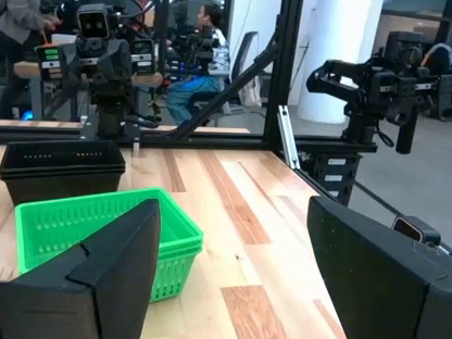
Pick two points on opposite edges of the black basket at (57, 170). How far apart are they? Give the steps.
True span ≈ 15.6 cm
Edges: (0, 175), (124, 167)
Span in the image = √((124 - 0)² + (175 - 167)²) = 124 px
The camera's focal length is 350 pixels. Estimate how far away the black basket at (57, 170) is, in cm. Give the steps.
Distance from the camera = focal length × true span / span in the image = 350 × 15.6 / 124 = 44.0 cm
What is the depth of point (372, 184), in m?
2.974
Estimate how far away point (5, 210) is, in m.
0.472
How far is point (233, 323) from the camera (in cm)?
32.0
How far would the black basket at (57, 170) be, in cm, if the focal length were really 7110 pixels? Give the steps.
Distance from the camera = focal length × true span / span in the image = 7110 × 15.6 / 124 = 894.5 cm
